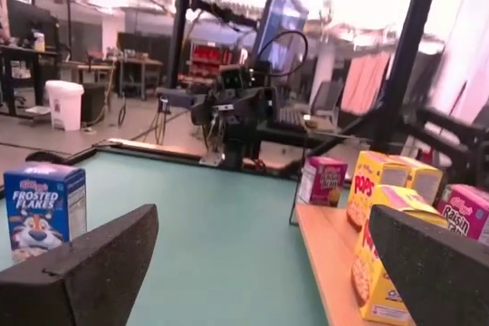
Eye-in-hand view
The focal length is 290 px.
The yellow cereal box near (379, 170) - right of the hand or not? yes
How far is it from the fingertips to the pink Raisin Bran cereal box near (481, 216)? 306 millimeters
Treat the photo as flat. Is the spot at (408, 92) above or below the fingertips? above
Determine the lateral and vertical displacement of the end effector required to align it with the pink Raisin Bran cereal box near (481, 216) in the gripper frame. right: 238 millimeters and down: 95 millimeters
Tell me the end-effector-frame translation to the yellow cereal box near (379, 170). right: 196 millimeters, down: 97 millimeters and forward: 305 millimeters
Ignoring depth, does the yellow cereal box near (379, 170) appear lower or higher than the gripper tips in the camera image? higher
